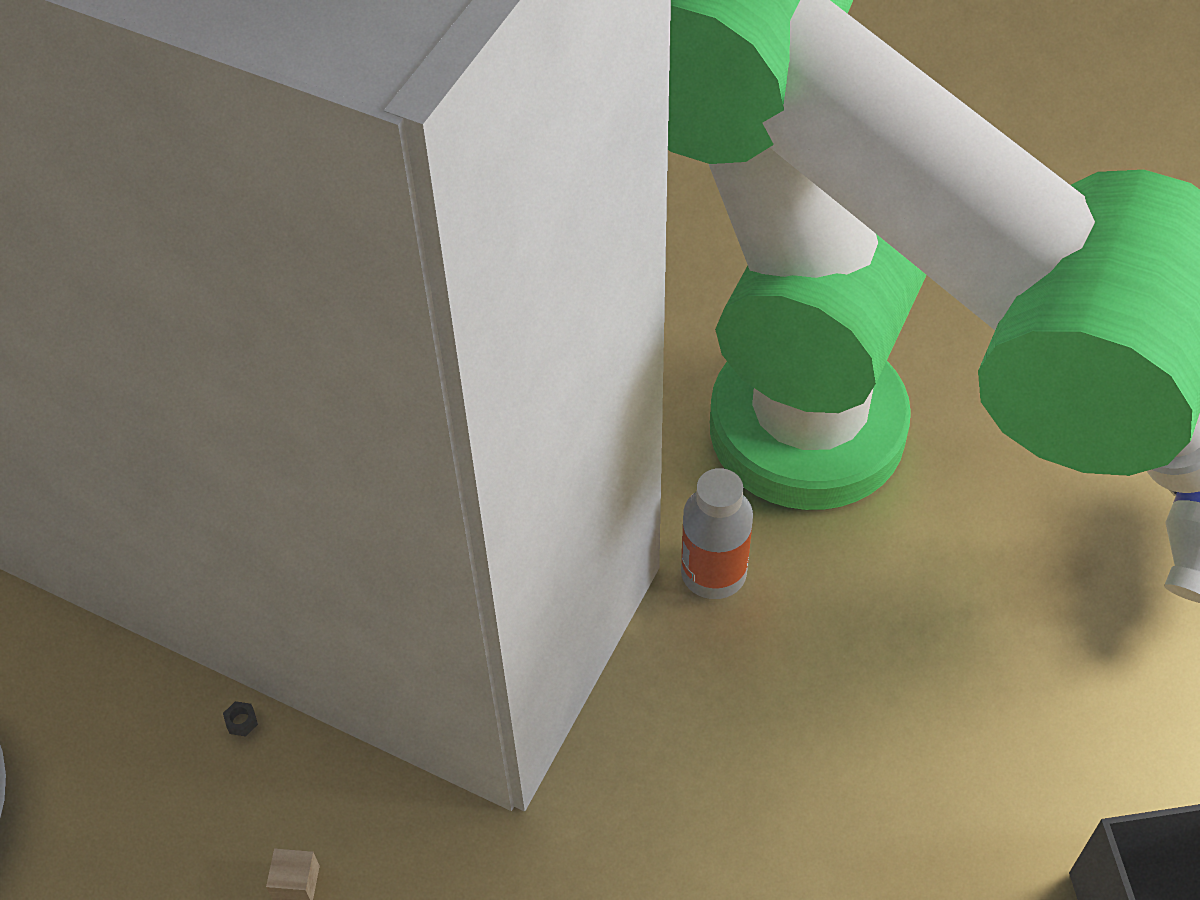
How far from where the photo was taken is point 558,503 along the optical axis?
0.86 meters

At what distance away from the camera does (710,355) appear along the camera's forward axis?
1.25 meters

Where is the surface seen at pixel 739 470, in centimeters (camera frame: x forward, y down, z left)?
(117.0, 1.5, -10.0)

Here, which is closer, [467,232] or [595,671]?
[467,232]

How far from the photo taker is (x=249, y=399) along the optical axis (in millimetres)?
768

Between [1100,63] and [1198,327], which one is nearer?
[1198,327]

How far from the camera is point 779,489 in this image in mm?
1156

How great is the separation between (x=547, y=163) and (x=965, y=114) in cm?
30.1

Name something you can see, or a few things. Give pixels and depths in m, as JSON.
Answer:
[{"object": "nut", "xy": [237, 711], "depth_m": 1.087}]

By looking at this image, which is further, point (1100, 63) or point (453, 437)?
point (1100, 63)

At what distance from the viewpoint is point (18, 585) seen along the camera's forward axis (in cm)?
115.1

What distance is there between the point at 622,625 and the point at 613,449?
219mm

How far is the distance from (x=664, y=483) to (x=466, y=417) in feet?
1.66

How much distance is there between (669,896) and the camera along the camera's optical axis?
1.01 meters

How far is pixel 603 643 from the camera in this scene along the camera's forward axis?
3.533 feet

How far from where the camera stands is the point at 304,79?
569mm

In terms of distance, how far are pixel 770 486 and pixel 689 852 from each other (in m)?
0.27

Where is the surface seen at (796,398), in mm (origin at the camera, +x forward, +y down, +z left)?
(1086, -34, -130)
